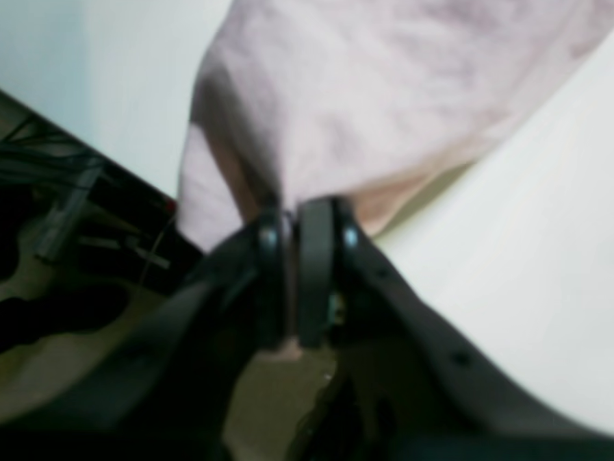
the point at (52,222) vs the point at (304,270), which is further away
A. the point at (304,270)
B. the point at (52,222)
=> B. the point at (52,222)
Need depth of the point at (419,369) from the camera.
A. 6.2 cm
B. 4.4 cm
=> A. 6.2 cm
How far off is the point at (588,44) from whoever took this picture?
A. 15.7 cm
B. 29.5 cm
=> A. 15.7 cm
The point at (55,377) and the point at (321,273): which one is nearer to the camera?
A. the point at (55,377)
B. the point at (321,273)
=> B. the point at (321,273)
What's the z-distance of the point at (2,153) from the camera?
A. 40.5 cm
B. 60.6 cm
=> B. 60.6 cm
Calculate the distance from the point at (55,377) to the point at (52,222).
A. 66.1 cm
B. 37.7 cm
C. 21.5 cm
=> B. 37.7 cm
